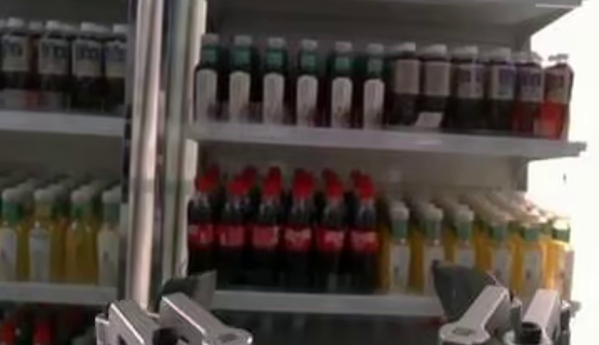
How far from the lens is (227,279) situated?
1203 mm

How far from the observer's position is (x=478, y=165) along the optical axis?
5.047ft

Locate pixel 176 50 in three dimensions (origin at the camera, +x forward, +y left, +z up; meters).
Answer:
(1.134, 0.252, 0.249)

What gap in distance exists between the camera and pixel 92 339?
4.174 feet

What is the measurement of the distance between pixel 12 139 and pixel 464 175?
1240mm

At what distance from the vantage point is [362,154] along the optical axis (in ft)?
4.96

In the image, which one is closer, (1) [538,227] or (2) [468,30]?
(1) [538,227]

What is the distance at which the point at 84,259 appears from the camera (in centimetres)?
119.1

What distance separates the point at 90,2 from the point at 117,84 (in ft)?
1.24

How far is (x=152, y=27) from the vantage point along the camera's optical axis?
105.8cm

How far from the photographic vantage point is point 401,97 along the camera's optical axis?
121.5cm

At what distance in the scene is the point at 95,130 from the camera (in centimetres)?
115.8

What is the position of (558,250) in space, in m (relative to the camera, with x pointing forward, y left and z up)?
(1.194, -0.566, -0.171)

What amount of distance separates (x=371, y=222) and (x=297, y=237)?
0.528 feet

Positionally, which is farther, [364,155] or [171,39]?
[364,155]

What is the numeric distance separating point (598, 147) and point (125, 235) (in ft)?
3.89

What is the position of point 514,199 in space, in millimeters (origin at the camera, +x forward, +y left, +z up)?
(1378, -543, -67)

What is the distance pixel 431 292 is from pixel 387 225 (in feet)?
0.56

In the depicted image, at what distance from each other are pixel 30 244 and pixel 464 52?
1020 mm

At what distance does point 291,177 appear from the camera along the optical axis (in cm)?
150.0
